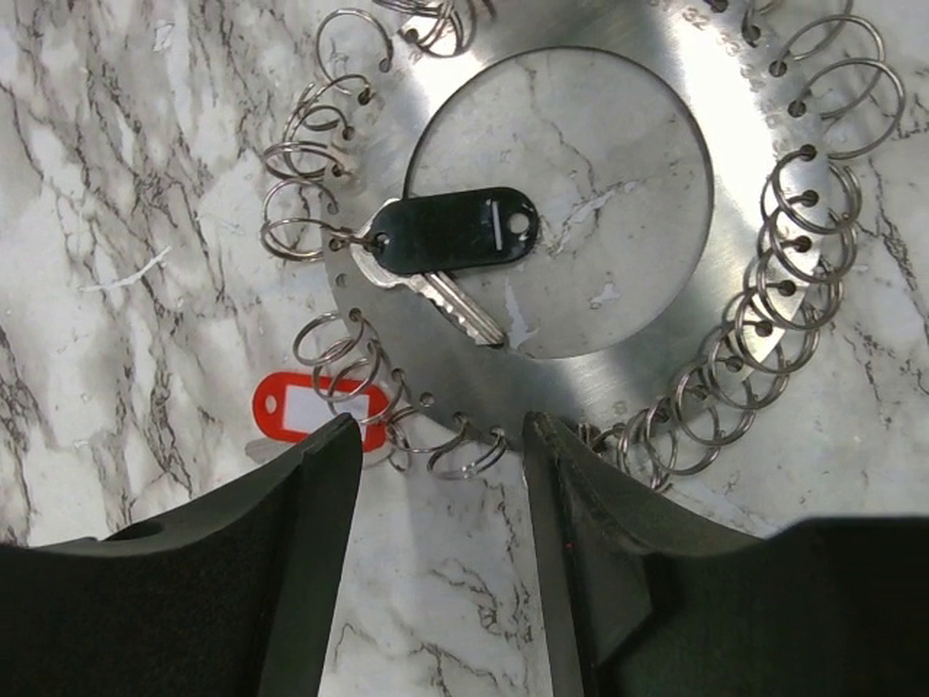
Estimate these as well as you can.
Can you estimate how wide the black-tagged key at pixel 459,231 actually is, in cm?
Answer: approx. 2 centimetres
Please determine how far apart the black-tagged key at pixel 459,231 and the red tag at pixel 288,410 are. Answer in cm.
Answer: approx. 8 centimetres
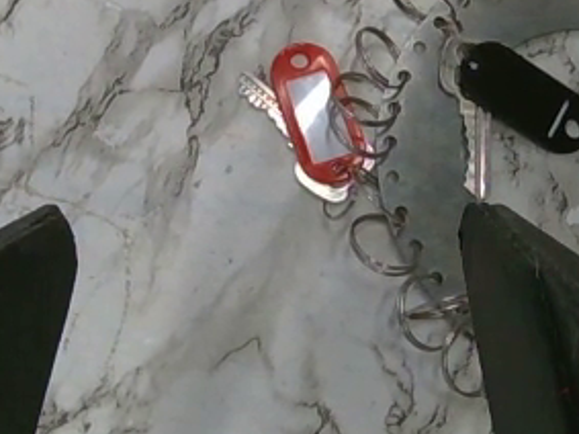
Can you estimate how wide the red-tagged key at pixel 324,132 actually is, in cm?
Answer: approx. 2 centimetres
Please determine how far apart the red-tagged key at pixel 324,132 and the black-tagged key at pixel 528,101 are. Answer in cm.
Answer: approx. 7 centimetres
